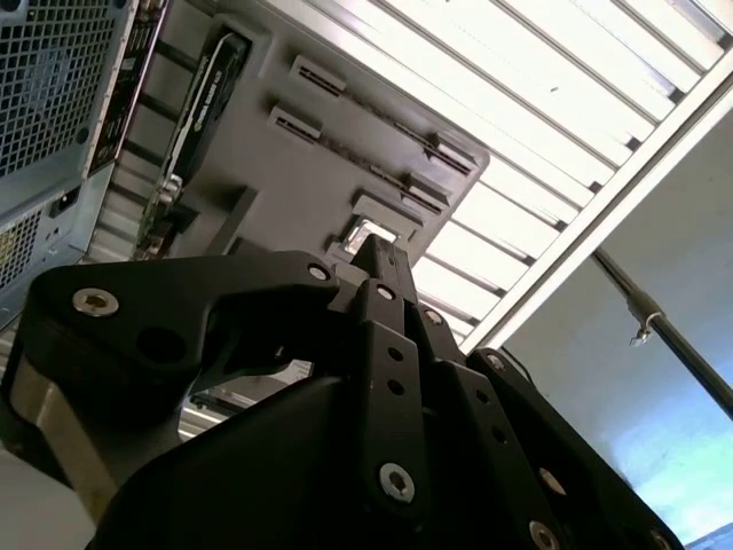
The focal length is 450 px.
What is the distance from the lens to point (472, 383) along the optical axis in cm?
9.5

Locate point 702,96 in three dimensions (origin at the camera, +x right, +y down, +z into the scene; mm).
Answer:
(242, -128, 322)

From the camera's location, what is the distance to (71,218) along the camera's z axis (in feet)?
1.154

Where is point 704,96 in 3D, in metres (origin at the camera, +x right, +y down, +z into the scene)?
(0.244, -0.128, 0.322)

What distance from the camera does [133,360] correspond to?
6.4 cm

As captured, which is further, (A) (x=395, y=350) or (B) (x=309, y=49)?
(B) (x=309, y=49)

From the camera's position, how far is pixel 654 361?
153.4 centimetres

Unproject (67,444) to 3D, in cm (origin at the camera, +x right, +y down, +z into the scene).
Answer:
(-4.4, 2.5, 6.6)

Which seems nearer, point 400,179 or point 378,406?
point 378,406

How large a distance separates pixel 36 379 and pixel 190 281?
1.13 inches

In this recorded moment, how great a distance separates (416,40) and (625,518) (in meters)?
0.302

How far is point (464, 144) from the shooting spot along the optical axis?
1.095 feet

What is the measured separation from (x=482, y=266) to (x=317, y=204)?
0.506ft

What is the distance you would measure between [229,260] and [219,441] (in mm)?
45

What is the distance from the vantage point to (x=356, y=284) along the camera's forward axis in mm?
127

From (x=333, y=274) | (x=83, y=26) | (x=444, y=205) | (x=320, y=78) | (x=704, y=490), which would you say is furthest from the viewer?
(x=704, y=490)

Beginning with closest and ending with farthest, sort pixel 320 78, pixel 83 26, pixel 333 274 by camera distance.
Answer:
pixel 333 274 → pixel 83 26 → pixel 320 78

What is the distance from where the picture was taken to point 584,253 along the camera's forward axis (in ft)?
1.280

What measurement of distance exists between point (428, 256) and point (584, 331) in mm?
1274

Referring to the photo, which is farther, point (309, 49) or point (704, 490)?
point (704, 490)

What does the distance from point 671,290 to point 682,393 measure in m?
0.497

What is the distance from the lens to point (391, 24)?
0.981 feet

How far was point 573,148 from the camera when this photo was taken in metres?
0.343
